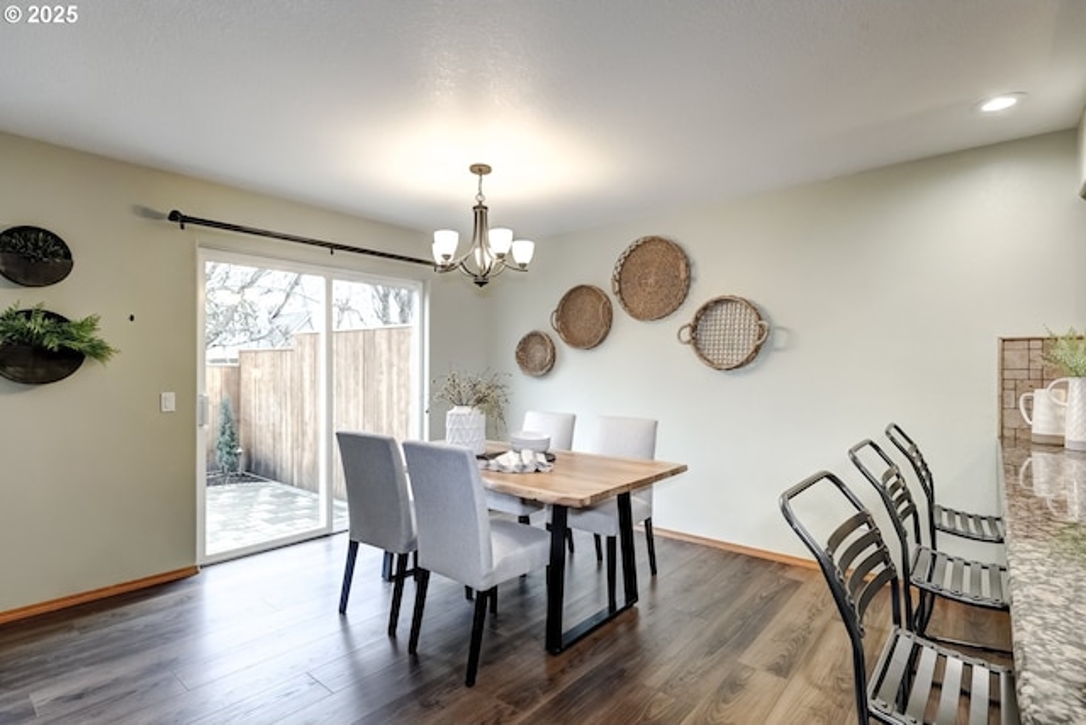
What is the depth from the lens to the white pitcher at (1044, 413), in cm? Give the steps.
Edge pixels: (1041, 388), (1041, 444)
True size parallel to the image plane ≈ 26.7 cm
Size in pixels = 444 - 388 = 56 px
Focal length ≈ 540 px
Distance = focal length * true size / size in pixels = 540 * 26.7 / 56 = 257.5 cm
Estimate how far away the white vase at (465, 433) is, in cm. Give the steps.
Edge pixels: (477, 407), (477, 455)
True size parallel to the image plane ≈ 27.1 cm
Size in pixels = 455 - 407 = 48 px
Distance = focal length * true size / size in pixels = 540 * 27.1 / 48 = 304.9 cm
